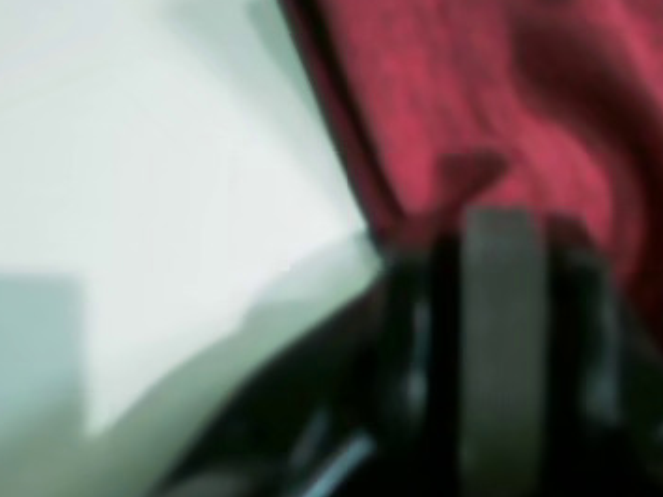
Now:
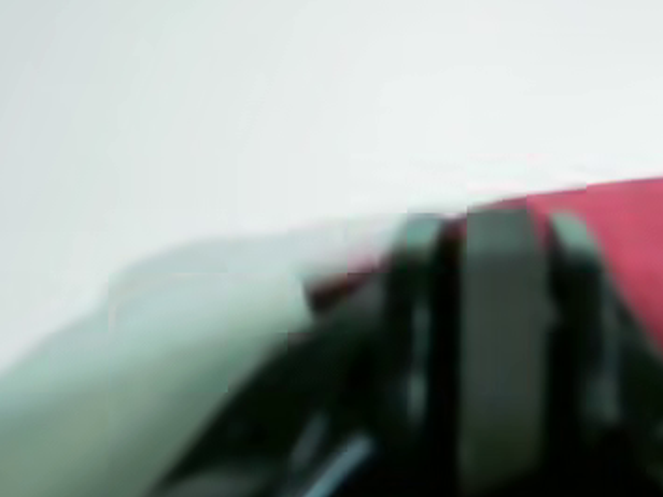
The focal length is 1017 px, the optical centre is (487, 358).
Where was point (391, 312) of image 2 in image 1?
on the gripper
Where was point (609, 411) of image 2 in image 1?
on the gripper
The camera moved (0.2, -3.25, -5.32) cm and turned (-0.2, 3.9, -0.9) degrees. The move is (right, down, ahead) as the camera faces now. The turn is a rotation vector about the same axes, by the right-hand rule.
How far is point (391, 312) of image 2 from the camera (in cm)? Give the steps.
Match in image 1: it moves with the camera, so can't triangulate
Estimated depth ~ 10.1 cm
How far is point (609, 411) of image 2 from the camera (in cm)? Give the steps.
Match in image 1: it moves with the camera, so can't triangulate
Estimated depth ~ 9.0 cm
